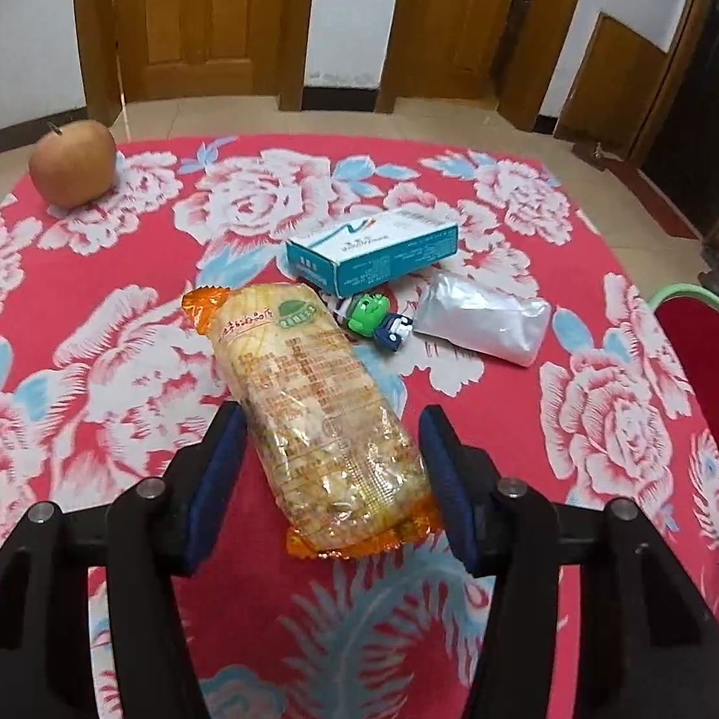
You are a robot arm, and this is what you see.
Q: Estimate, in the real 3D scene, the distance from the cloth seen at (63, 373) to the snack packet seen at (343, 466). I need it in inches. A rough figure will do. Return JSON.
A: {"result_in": 6}
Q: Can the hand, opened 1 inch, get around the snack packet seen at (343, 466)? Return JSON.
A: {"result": false}
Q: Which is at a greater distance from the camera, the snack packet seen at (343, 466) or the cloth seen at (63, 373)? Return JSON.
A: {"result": "cloth"}
